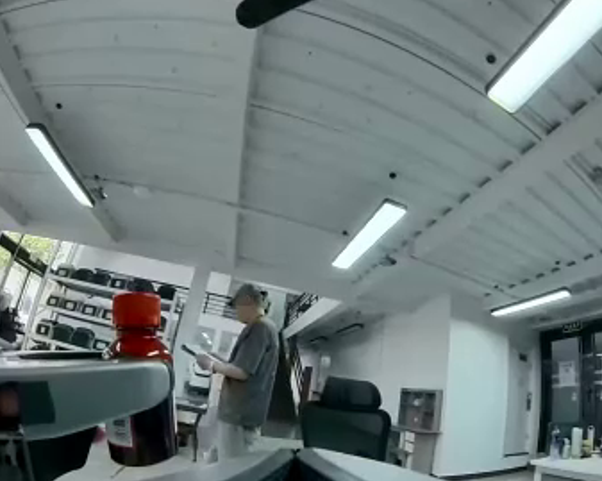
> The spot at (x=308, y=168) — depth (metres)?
2.34 metres
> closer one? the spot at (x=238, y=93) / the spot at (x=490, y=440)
The spot at (x=238, y=93)
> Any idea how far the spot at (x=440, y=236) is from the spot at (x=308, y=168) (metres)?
1.39 metres
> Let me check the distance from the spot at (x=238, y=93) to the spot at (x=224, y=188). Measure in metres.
1.20 metres
